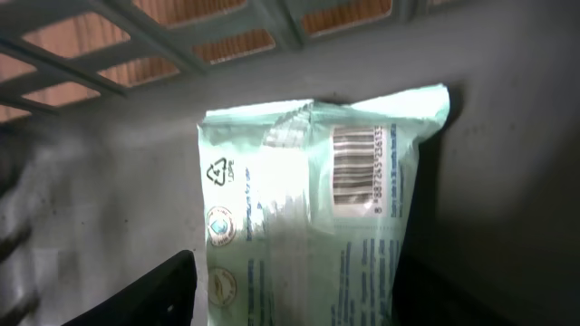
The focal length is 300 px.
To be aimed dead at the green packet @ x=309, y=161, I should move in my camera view up.
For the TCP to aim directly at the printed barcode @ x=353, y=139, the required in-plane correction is 17mm to the right and 43mm up.
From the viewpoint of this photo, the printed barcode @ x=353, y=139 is 78mm away.
